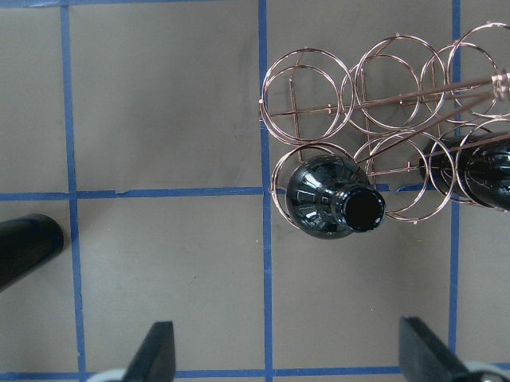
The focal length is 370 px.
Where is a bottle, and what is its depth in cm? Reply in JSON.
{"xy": [333, 203], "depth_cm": 22.8}
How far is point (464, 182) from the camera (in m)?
0.347
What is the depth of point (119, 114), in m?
0.458
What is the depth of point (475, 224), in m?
0.466
